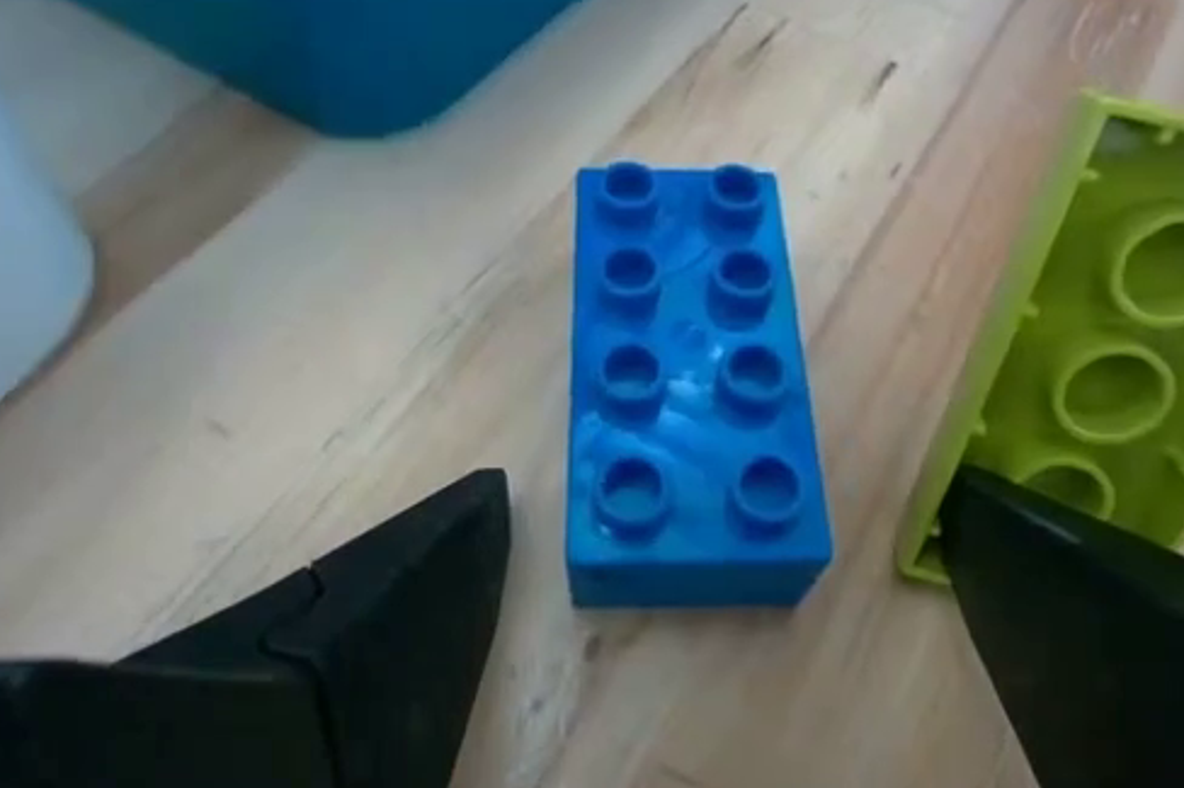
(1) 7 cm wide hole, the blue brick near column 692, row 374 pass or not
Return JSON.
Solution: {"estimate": true}
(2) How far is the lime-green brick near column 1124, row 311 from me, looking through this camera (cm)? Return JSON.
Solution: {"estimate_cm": 9.0}
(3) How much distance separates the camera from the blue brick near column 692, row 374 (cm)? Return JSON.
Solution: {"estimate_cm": 10.4}
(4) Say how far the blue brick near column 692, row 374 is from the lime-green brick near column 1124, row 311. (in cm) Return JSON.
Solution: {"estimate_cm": 5.2}
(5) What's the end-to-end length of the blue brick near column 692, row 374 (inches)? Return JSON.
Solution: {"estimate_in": 2.6}
